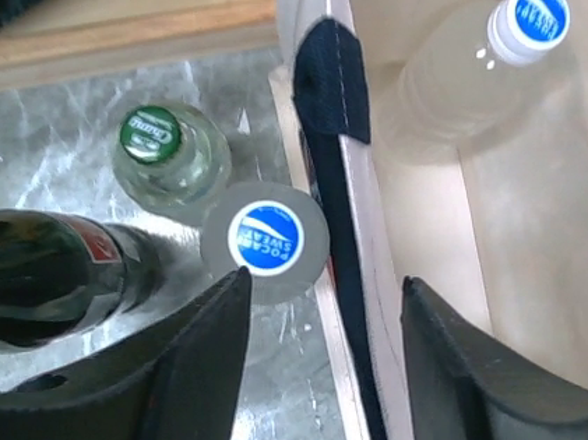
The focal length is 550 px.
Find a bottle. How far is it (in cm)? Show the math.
Location: (24, 280)
Opposite edges: (30, 211), (30, 347)
Size in pixels = 347 − 211 = 136 px
True size ≈ 5.5 cm
Distance = focal length × true size / size in pixels = 550 × 5.5 / 136 = 22.2 cm
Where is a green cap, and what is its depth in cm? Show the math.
Location: (148, 130)
Opposite edges: (119, 134), (180, 134)
Size in pixels = 180 − 119 = 61 px
True size ≈ 2.7 cm
Distance = focal length × true size / size in pixels = 550 × 2.7 / 61 = 24.3 cm
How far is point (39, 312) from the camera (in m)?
0.211
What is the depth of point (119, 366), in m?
0.083
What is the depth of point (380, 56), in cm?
37.8
